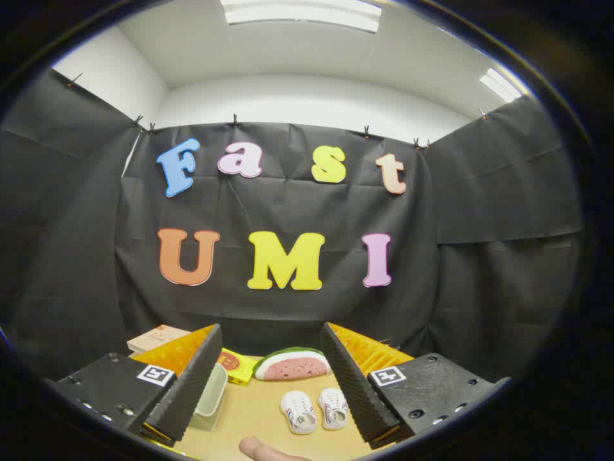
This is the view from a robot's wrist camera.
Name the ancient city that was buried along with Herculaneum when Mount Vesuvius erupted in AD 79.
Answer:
Pompeii
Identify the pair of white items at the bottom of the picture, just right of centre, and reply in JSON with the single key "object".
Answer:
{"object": "shoes"}
how far is the cardboard box located at [157, 337] from point [300, 305] in real life
Answer:
64.1 centimeters.
How far from the camera would you say the cardboard box located at [157, 337] is?
Answer:
51.6 centimeters.
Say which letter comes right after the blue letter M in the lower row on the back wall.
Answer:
The letter M is yellow, not blue, and the letter after it is I.
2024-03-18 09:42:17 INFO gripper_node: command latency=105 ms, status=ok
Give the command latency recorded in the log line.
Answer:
105 ms
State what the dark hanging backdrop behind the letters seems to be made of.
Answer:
Black fabric
Please tell me the depth of point [203, 288] as seen from the camera.
Answer:
80.4 centimeters.
